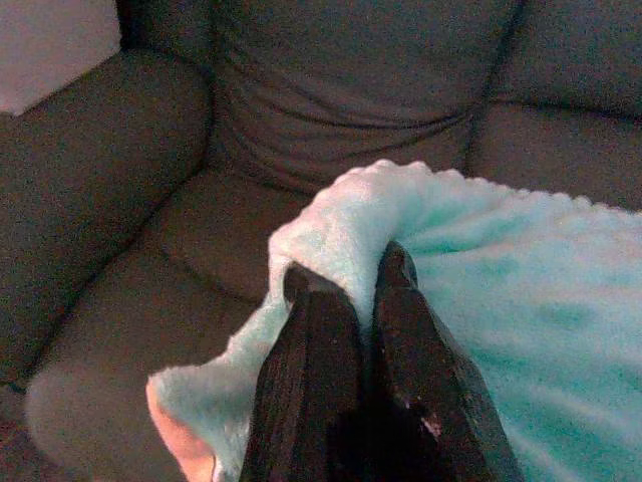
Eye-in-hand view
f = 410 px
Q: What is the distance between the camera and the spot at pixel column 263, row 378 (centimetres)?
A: About 6.7 centimetres.
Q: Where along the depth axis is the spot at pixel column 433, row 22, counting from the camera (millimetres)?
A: About 633 millimetres.
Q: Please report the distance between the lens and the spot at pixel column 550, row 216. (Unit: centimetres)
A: About 14.2 centimetres.
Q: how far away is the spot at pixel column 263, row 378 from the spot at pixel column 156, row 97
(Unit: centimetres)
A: About 69.0 centimetres.
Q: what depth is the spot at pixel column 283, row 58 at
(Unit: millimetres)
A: About 662 millimetres.
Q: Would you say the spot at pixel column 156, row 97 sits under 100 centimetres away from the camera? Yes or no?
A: Yes.
